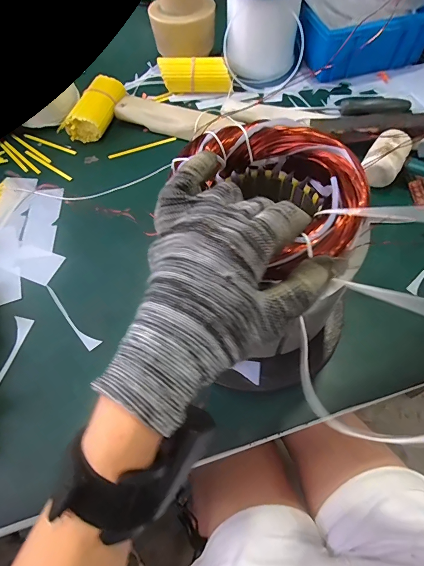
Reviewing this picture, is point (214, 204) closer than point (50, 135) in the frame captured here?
Yes

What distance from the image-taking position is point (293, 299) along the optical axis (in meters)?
0.189

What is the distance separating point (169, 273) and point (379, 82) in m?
0.597

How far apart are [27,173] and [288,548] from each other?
0.613m

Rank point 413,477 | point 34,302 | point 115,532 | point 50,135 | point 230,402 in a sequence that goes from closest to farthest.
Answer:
point 115,532 < point 230,402 < point 34,302 < point 413,477 < point 50,135

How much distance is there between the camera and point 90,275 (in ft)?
1.395

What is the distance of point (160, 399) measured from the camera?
6.45 inches

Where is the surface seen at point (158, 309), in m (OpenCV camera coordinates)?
(-0.027, 0.014, 0.177)

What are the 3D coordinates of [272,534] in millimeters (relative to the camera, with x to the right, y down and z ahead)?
(74, 312, 426)

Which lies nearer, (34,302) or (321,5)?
(34,302)

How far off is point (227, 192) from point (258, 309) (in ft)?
0.242

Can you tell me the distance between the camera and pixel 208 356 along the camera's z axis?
0.171m

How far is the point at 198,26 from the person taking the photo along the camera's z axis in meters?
0.571

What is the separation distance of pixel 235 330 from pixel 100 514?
0.348 feet

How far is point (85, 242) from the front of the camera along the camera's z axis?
1.473 feet

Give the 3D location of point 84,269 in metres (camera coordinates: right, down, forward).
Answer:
(-0.160, -0.017, 0.429)

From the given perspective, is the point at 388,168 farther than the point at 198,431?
Yes

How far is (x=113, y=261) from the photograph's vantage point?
438 millimetres

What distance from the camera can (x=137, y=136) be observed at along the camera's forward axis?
54.4 cm

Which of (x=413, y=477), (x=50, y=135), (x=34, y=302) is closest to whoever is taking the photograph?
(x=34, y=302)

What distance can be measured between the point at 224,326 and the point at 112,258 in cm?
30.4

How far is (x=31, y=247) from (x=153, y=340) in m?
0.348

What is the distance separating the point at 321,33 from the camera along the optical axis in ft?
1.773
